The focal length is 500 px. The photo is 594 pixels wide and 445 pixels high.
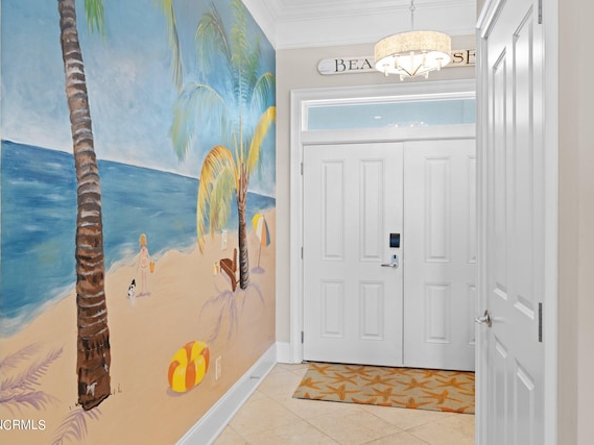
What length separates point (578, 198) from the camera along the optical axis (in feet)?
3.55

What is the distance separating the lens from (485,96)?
2165 mm

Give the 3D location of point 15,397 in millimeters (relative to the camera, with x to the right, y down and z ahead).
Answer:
(-783, 487, 1378)

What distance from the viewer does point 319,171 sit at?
4.23 metres

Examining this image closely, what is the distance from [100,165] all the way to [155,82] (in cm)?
55

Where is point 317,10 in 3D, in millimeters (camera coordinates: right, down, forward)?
(168, -1716, 4071)

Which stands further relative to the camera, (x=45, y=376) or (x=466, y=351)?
(x=466, y=351)

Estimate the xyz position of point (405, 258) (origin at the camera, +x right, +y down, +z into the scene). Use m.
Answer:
(0.88, 0.30, 4.10)

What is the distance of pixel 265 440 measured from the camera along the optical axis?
276 centimetres

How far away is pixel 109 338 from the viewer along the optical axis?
1.83 meters

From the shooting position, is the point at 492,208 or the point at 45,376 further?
the point at 492,208

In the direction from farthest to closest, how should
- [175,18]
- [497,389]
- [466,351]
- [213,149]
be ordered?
[466,351]
[213,149]
[175,18]
[497,389]

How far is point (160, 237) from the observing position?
2.21 m

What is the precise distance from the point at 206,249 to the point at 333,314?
185cm

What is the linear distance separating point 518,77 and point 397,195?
2.47m

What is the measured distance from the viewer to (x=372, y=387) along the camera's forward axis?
12.0ft

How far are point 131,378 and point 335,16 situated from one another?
3274 mm

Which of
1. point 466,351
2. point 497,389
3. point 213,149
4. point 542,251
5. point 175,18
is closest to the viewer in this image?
point 542,251

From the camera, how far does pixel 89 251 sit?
1720 millimetres

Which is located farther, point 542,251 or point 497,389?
point 497,389

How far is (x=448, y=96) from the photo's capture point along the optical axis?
402 cm

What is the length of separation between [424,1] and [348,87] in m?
0.85

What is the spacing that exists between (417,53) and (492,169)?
60.0 inches
